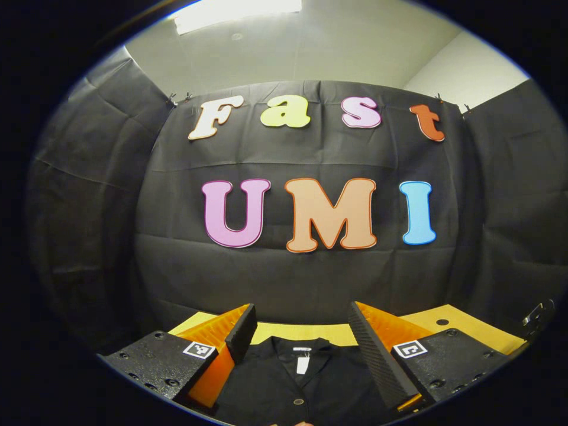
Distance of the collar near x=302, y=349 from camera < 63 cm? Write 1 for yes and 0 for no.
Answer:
1
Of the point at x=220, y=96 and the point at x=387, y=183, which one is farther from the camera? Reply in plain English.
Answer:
Looks like the point at x=220, y=96.
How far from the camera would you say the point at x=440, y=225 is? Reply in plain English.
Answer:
Around 54.6 cm.
